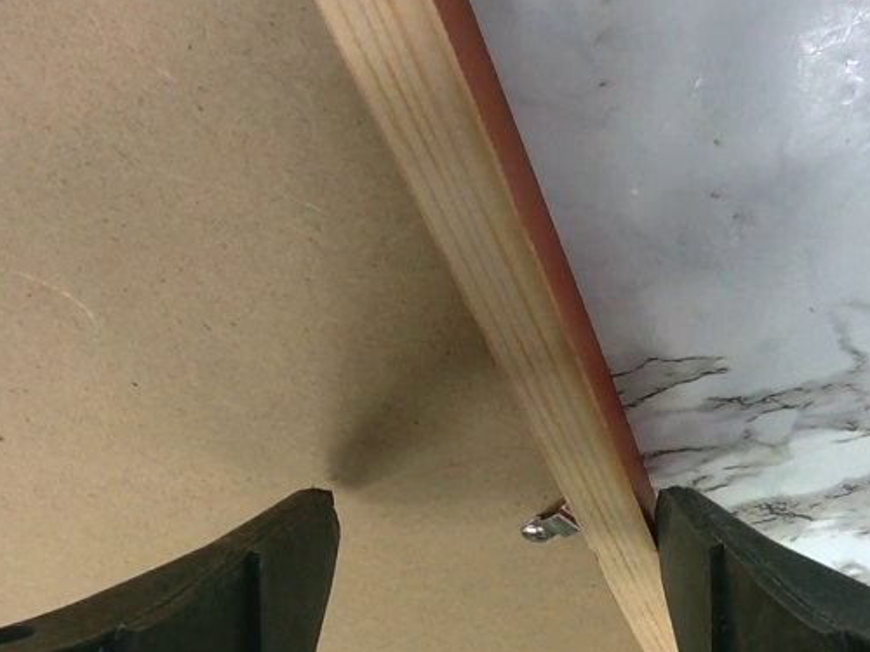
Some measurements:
<question>Find: distance between gripper tips and the small metal clip at (555, 522). (in mm)</question>
<answer>22 millimeters</answer>
